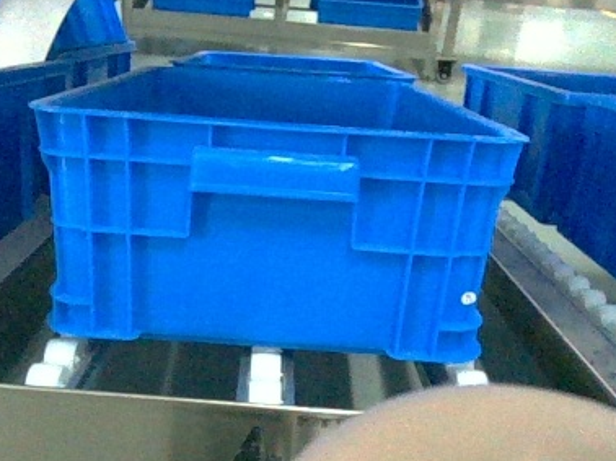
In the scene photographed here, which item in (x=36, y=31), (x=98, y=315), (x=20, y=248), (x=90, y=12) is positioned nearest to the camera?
(x=98, y=315)

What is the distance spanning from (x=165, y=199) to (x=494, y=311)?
351mm

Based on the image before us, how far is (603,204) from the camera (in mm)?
735

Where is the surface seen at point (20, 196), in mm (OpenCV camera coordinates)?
(-292, -35, 648)

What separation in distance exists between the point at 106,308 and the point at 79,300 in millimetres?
20

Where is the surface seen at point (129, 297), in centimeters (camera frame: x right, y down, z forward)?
(-12.1, 4.6, 43.3)

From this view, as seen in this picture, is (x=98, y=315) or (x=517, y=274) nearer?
(x=98, y=315)

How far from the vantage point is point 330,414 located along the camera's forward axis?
0.377 metres

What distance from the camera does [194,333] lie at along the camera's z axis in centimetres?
45.4

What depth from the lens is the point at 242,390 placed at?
1.421 ft

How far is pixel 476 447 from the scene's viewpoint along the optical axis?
0.088 meters

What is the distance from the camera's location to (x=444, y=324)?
451 millimetres

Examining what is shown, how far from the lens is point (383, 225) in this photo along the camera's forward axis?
428 mm

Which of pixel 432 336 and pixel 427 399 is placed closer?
pixel 427 399

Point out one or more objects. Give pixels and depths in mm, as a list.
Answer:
- tray (272, 261): 437 mm

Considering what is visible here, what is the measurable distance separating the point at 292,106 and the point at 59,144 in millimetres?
452

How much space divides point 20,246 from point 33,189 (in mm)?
133

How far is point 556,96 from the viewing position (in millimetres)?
843
